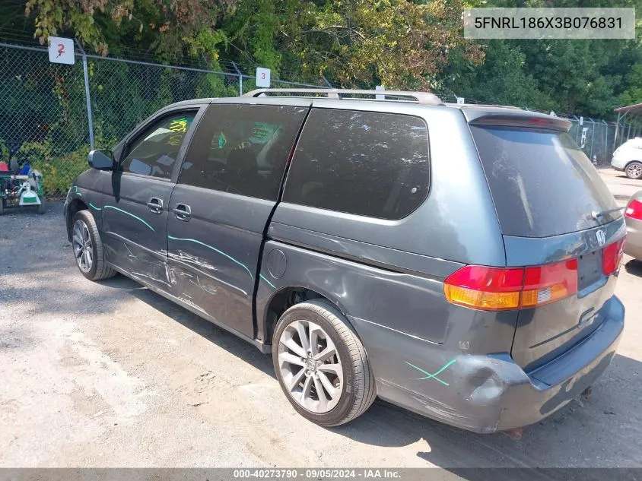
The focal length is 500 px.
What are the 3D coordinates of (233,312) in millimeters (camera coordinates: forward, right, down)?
(3466, -601, 499)

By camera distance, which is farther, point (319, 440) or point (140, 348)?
point (140, 348)

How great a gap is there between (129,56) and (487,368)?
1098 centimetres

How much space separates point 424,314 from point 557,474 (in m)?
1.24

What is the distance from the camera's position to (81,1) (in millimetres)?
7872

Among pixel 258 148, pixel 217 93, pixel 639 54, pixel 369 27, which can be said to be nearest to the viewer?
pixel 258 148

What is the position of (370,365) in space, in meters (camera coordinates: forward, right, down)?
(2.71, 0.27, 0.67)

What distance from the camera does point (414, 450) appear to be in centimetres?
287

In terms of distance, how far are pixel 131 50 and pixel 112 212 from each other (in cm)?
778

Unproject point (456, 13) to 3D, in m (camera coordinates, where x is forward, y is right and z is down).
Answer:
(16.03, 4.31, -7.26)

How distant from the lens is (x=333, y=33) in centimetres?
1503

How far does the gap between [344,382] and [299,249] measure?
801 millimetres

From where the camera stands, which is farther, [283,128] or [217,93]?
[217,93]

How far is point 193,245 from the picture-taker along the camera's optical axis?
3673 mm

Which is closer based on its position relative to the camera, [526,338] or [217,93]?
[526,338]

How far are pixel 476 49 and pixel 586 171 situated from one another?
14.9m

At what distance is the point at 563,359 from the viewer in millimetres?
2661

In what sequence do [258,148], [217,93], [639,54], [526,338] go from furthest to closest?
[639,54]
[217,93]
[258,148]
[526,338]

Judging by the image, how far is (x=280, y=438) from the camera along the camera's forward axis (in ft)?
9.52

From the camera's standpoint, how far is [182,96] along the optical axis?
11.4 meters

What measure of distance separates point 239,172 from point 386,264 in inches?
55.6

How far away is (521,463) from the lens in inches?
111

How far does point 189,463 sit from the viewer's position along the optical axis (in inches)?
105
